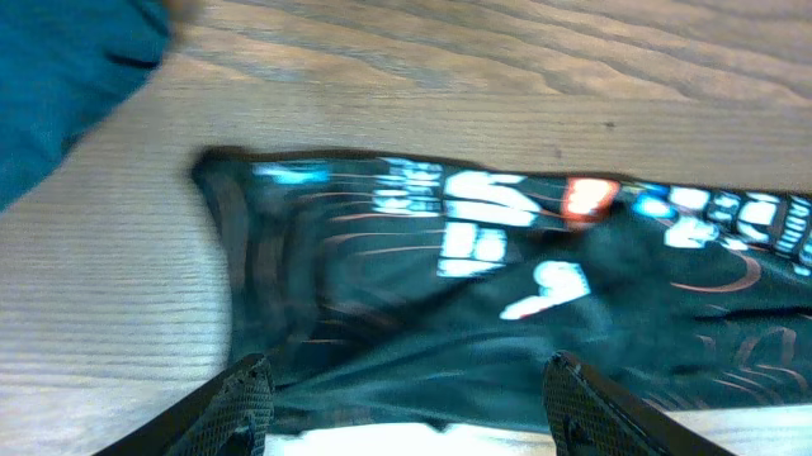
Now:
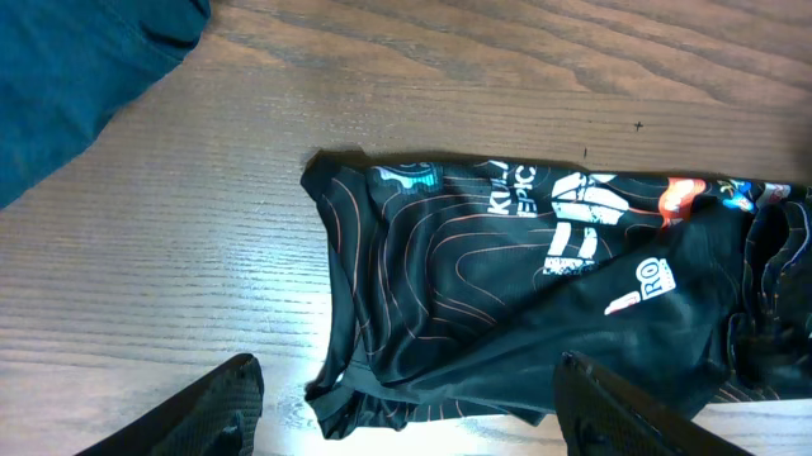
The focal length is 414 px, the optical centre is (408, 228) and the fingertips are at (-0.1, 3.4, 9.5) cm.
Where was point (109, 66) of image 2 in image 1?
[71, 90]
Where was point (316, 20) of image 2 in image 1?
[282, 36]
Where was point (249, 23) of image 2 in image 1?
[216, 41]
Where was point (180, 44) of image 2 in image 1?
[142, 65]
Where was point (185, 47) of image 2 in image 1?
[147, 67]
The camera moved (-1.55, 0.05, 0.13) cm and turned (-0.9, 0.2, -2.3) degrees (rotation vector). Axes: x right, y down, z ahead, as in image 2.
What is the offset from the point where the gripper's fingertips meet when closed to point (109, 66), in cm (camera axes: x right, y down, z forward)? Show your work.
Match in image 1: (71, 90)
Lens distortion: small
With the camera's turn undone = (71, 90) rotated by (0.9, -0.2, 2.3) degrees = (73, 69)
Shift in x = 73 - 109 = -36 px
Pixels from centre = 73 - 408 = -335 px
Depth = (focal length * move right - pixels from centre * move ahead) / shift = (414 * (-1.55) - (-335) * 0.13) / (-36) = (-641.7 - (-43.55)) / (-36) = -598.15 / (-36) = 16.6 cm
Right of the camera ~ -12.2 cm
Down from the camera ~ -6.6 cm
From the fingertips = (right, down, depth) - fingertips = (-12.2, -6.6, 16.6) - (-0.1, 3.4, 9.5) = (-12.1, -10.0, 7.1) cm
Is that point where the fingertips would close? no
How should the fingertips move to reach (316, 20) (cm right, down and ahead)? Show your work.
Match in image 1: (282, 36)
Lens distortion: small
With the camera's turn undone = (282, 36) rotated by (0.9, -0.2, 2.3) degrees = (287, 23)
Shift in x = 287 - 316 = -29 px
Pixels from centre = 287 - 408 = -121 px
Depth = (focal length * move right - pixels from centre * move ahead) / shift = (414 * (-1.55) - (-121) * 0.13) / (-29) = (-641.7 - (-15.73)) / (-29) = -625.97 / (-29) = 21.6 cm
Right of the camera ~ -4.9 cm
Down from the camera ~ -11.0 cm
From the fingertips = (right, down, depth) - fingertips = (-4.9, -11.0, 21.6) - (-0.1, 3.4, 9.5) = (-4.8, -14.4, 12.1) cm
Is that point where the fingertips would close? no
